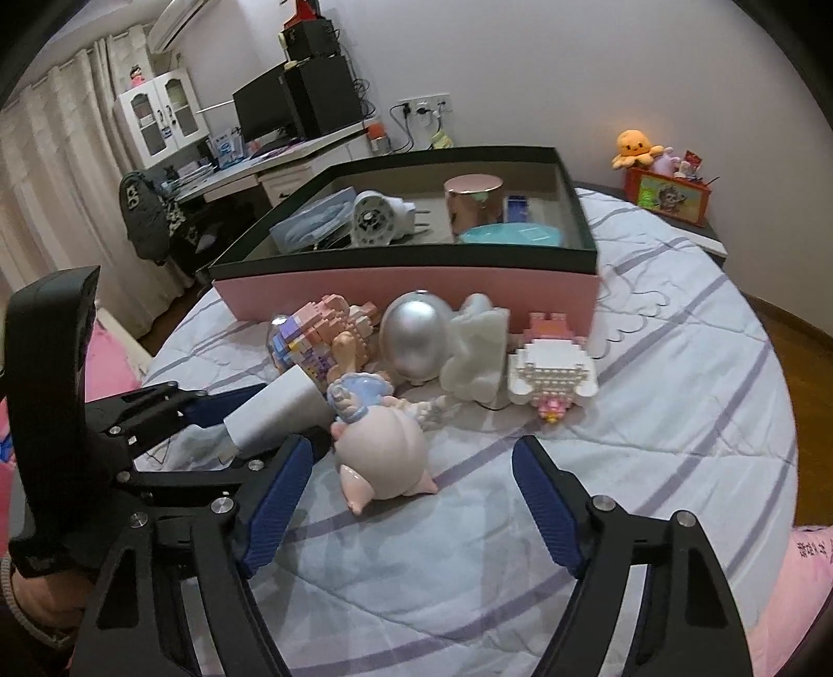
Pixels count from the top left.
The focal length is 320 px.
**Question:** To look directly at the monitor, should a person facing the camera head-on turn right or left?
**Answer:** right

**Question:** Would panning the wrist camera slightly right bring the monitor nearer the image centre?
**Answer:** no

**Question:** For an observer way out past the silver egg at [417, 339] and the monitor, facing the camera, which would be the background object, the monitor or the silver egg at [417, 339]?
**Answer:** the silver egg

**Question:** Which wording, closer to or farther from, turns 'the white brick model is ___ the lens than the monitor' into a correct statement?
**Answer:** closer to

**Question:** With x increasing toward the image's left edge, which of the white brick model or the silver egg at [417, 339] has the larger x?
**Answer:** the silver egg

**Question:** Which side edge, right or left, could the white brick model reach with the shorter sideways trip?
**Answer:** right

